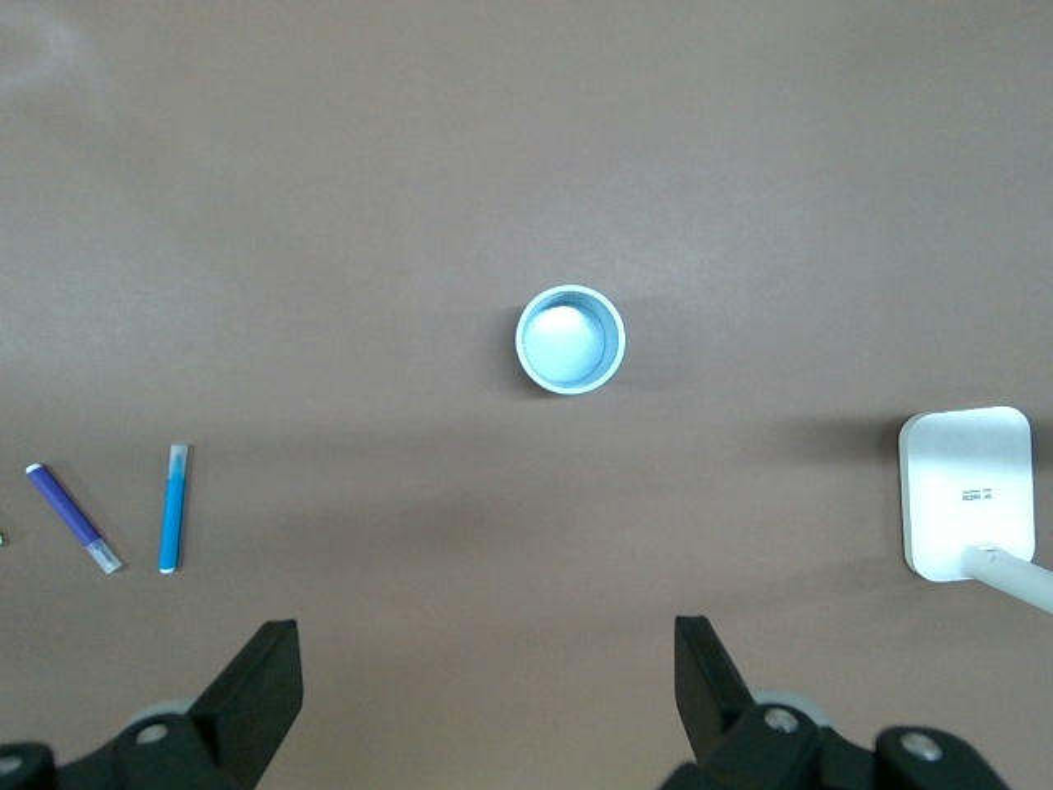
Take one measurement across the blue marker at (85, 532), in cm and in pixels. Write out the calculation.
Actual size ≈ 13.2 cm
Opposite edges: (31, 464), (115, 570)
Apparent size = √((115 - 31)² + (570 - 464)²) = 135 px
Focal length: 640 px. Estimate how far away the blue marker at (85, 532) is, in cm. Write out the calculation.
Distance from the camera = focal length × actual size / apparent size = 640 × 13.2 / 135 = 62.6 cm
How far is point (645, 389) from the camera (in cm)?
62.5
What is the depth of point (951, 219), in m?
0.606
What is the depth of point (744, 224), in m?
0.609
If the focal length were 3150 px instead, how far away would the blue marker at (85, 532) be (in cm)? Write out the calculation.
Distance from the camera = focal length × actual size / apparent size = 3150 × 13.2 / 135 = 308.0 cm
